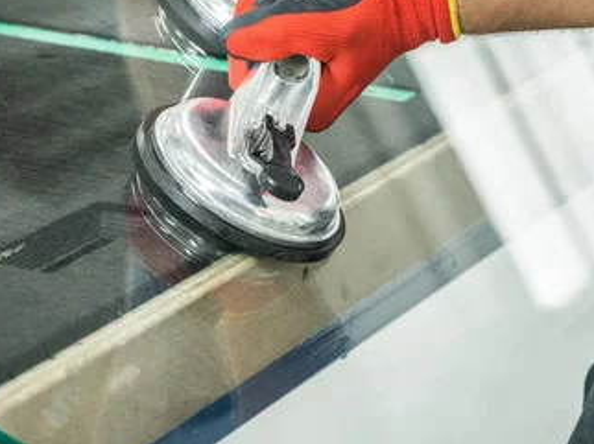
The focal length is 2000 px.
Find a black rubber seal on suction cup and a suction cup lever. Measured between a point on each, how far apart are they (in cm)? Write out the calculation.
Black rubber seal on suction cup: at (207, 216), depth: about 119.9 cm
Suction cup lever: at (275, 159), depth: about 120.6 cm
Gap across the image: about 5.3 cm
Depth gap = 120.6 - 119.9 = 0.7 cm
Distance = sqrt(gap across the image^2 + depth gap^2) = sqrt(5.3^2 + 0.7^2) = 5.3 cm
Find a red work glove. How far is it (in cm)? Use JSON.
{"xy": [345, 21], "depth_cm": 117.7}
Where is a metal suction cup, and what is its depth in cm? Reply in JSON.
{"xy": [237, 188], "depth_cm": 120.9}
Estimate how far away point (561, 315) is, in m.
1.302
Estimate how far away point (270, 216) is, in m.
1.208
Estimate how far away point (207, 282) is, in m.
1.166
